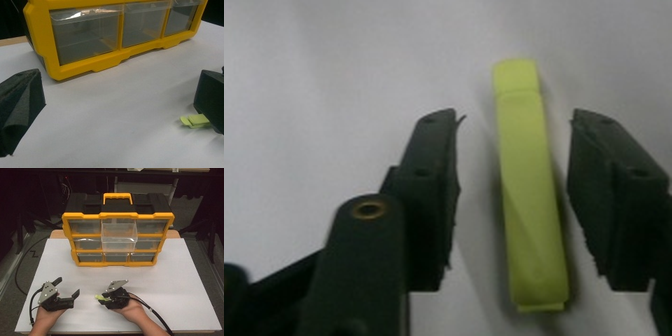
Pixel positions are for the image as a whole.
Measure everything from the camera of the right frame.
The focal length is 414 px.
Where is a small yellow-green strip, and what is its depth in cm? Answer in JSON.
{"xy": [528, 192], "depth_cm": 10.1}
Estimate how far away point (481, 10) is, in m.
0.147
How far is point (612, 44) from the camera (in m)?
0.134
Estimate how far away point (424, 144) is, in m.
0.082
